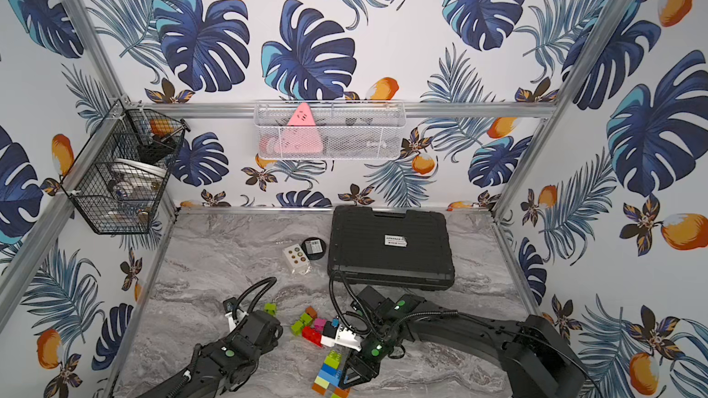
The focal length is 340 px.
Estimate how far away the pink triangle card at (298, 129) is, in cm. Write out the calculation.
Real size: about 12.0 cm
Endpoints: (298, 106), (298, 152)
Size in the image = 152 - 106 = 46 px
Depth = focal length * real size / size in the image = 340 * 12.0 / 46 = 88.7 cm
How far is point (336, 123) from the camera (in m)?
1.05
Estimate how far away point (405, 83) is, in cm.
92.6
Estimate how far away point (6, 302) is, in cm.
56.2
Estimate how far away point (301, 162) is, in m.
1.14
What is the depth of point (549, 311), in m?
1.00
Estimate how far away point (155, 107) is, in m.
0.96
